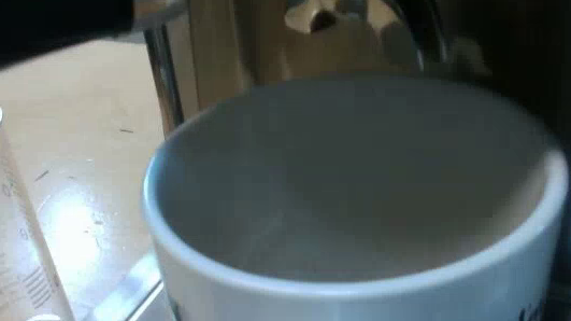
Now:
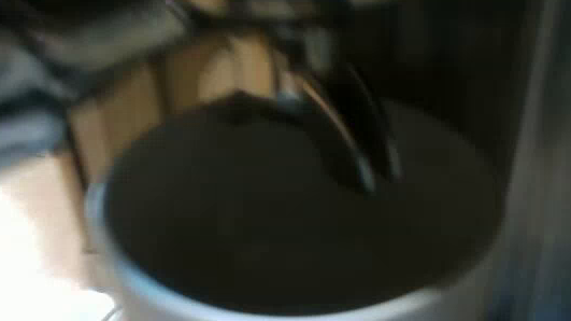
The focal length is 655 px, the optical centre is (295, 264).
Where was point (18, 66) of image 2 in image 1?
out of view
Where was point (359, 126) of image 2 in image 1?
[407, 18]
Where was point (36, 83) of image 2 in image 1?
out of view
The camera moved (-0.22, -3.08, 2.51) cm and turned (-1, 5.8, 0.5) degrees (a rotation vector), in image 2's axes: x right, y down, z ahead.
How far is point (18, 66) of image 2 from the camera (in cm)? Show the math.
Same point in image 1: out of view, so can't triangulate
Depth by eye ≈ 7.7 cm
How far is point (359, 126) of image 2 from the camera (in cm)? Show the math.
Same point in image 1: (407, 18)
Lens distortion: small
Without the rotation = (407, 18) rotated by (1, -5.8, -0.5) degrees = (338, 7)
Shift in y = 7 − 126 = -119 px
Pixels from centre = 7 − 264 = -257 px
Depth = (focal length × move down − pixels from centre × move ahead) / shift = (655 × (-3.08) − (-257) × 2.51) / (-119) = (-2017.4 − (-645.07)) / (-119) = -1372.33 / (-119) = 11.5 cm
